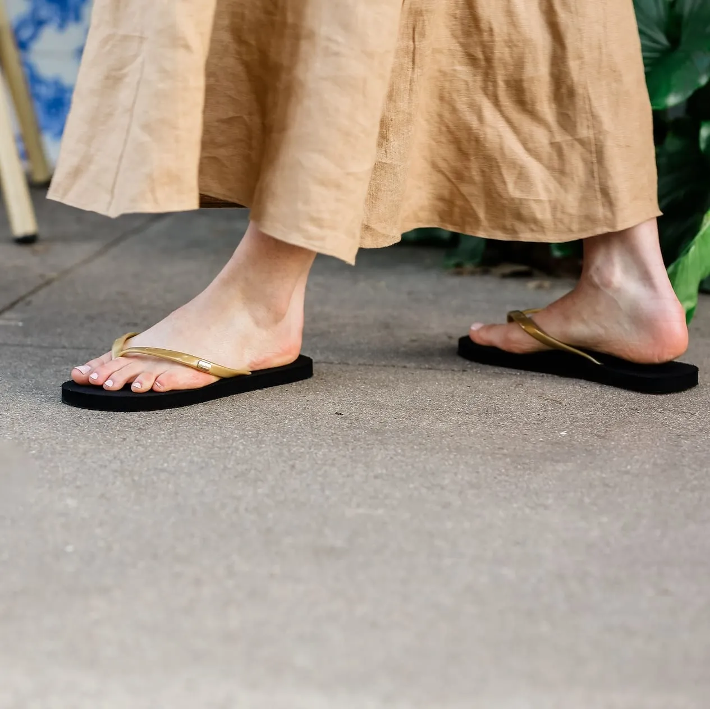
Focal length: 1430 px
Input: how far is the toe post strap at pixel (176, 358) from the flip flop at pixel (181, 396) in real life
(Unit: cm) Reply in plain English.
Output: I get 4 cm.
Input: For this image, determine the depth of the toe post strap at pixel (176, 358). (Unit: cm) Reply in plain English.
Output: Depth: 142 cm.
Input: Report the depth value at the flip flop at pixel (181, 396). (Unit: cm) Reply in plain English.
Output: Roughly 141 cm.
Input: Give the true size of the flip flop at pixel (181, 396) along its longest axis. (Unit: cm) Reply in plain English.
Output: 25 cm.
